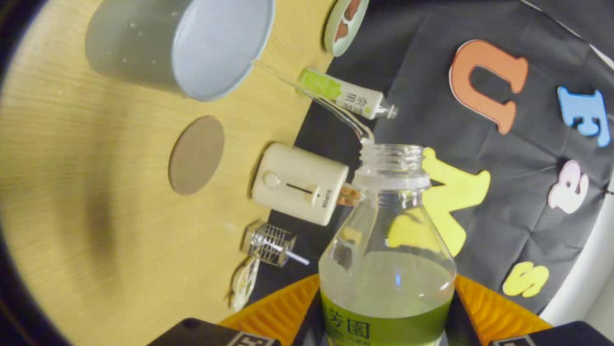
What's the additional depth of the spot at (553,135) compared with the spot at (477,314)? Use a full sentence. Taking the spot at (477,314) as the reference, the spot at (553,135) is farther away by 587 mm.
How far is the uncapped bottle at (386,279) from me, looking through this camera? Use a full sentence. Seen from the camera, the uncapped bottle at (386,279) lies at a depth of 90 mm.
Which sits in front relative to the camera, the spot at (409,227) or the spot at (541,104)? Use a full sentence. Of the spot at (409,227) and the spot at (541,104), the shallower in depth is the spot at (409,227).
Which is nearer to the camera, would you say: the spot at (550,82) or the spot at (354,338)? Use a full sentence. Comparing how far the spot at (550,82) and the spot at (354,338) are from the camera, the nearer is the spot at (354,338).
At what distance from the camera does the spot at (308,133) appear? Use a full sentence. Measured from the camera, the spot at (308,133) is 769 mm away.
